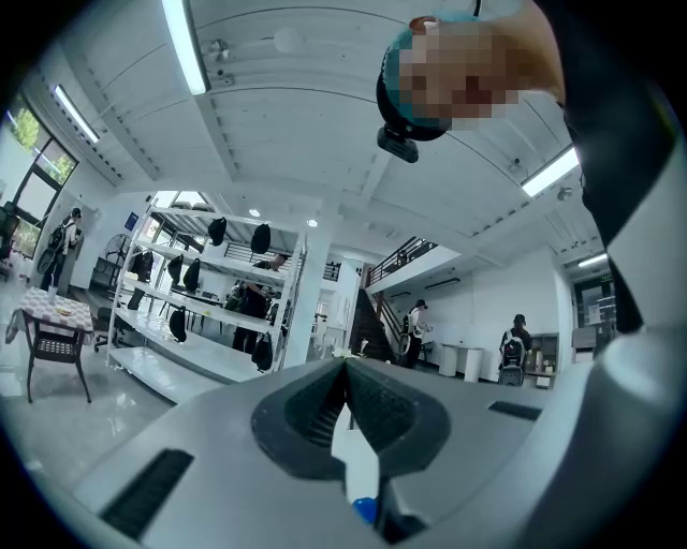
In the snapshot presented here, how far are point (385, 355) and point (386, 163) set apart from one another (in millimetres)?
4115

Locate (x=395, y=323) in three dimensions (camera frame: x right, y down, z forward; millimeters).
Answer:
(1667, 1414, 4805)

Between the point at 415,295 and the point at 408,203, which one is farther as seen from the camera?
the point at 415,295

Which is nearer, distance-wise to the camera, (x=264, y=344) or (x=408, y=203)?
(x=264, y=344)

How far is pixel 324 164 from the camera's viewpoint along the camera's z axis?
1726 millimetres

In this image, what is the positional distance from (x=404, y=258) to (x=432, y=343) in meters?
2.550

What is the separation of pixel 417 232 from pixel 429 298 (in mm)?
3137

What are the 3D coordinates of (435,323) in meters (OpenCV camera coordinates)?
(2.620, 1.276, 4.101)

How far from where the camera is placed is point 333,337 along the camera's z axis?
12.473 feet

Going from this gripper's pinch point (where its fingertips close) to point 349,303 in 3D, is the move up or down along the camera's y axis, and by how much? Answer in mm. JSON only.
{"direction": "down", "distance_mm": 591}

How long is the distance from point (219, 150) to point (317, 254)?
1.818m

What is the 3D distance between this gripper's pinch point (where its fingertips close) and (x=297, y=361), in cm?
166.0

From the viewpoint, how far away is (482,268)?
10.096ft

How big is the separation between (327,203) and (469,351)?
376.6 centimetres

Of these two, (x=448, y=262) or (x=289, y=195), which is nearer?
(x=289, y=195)

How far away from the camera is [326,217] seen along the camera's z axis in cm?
194.5

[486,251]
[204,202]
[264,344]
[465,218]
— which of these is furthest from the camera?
[204,202]

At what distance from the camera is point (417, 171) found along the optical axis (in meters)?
1.542

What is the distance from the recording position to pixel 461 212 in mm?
1933

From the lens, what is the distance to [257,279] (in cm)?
153.9

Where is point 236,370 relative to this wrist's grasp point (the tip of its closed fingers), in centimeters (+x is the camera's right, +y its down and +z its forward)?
(-86.8, 70.5, 97.2)

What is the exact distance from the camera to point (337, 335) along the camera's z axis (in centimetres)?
367.4

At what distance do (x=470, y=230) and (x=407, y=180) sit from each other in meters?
1.464

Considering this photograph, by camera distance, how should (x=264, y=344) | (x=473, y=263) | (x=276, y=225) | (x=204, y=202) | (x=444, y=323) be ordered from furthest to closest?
(x=204, y=202), (x=444, y=323), (x=473, y=263), (x=276, y=225), (x=264, y=344)

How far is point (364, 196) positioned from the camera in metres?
1.976

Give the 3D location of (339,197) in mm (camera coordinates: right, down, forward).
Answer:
(-30, -1079, 2037)

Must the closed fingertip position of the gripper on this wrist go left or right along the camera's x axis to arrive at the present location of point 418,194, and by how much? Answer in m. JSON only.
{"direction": "right", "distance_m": 0.987}
